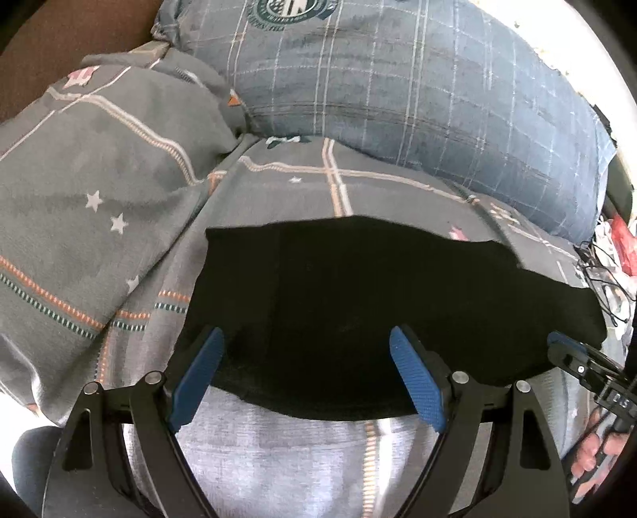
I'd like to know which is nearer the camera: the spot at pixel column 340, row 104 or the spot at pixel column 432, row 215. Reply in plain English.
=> The spot at pixel column 432, row 215 sits closer.
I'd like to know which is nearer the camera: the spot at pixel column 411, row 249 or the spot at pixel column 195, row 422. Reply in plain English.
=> The spot at pixel column 195, row 422 sits closer.
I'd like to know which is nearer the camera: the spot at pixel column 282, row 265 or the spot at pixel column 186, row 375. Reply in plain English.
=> The spot at pixel column 186, row 375 sits closer.
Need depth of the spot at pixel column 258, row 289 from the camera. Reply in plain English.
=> Somewhere near 14.3 cm.
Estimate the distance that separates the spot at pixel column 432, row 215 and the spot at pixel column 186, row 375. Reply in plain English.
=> Looks like 29.1 cm.
